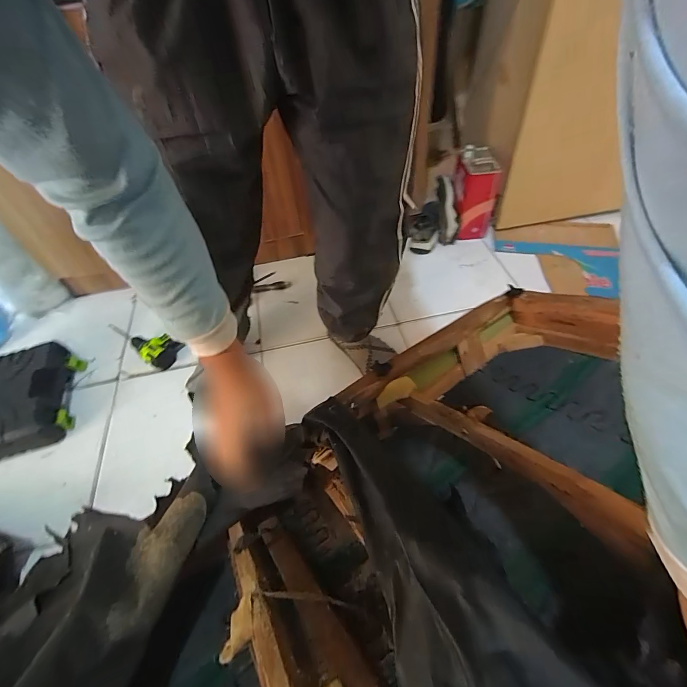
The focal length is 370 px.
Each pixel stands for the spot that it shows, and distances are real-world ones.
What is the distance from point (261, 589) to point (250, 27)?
64.2 cm

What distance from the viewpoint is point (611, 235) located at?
122.8cm

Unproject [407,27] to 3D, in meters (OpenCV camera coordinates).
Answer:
(0.081, -0.396, 0.464)

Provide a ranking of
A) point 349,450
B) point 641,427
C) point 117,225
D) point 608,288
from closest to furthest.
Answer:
point 641,427
point 117,225
point 349,450
point 608,288

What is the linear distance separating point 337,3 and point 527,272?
966 mm

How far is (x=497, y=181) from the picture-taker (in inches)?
44.95

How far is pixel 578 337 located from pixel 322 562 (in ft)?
2.218

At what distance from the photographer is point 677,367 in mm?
172

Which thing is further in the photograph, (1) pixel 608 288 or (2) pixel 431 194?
(2) pixel 431 194

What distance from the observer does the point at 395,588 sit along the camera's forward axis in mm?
318

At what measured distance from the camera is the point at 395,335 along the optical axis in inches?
39.91

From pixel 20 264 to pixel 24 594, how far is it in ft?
3.229

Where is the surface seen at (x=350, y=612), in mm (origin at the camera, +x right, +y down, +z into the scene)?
(9, 334, 459)

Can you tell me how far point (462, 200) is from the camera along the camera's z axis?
122.5cm

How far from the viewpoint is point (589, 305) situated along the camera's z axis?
756 mm

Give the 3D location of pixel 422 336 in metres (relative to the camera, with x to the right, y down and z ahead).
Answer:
(0.217, -0.019, 1.017)

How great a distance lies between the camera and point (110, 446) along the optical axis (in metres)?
0.883

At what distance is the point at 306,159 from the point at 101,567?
0.634m

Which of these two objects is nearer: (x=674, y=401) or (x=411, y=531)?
(x=674, y=401)

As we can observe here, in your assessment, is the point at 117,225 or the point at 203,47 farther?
the point at 203,47

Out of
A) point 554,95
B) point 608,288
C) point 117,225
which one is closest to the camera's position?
point 117,225

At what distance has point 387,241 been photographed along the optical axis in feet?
2.333

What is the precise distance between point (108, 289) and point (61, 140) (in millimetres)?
1097
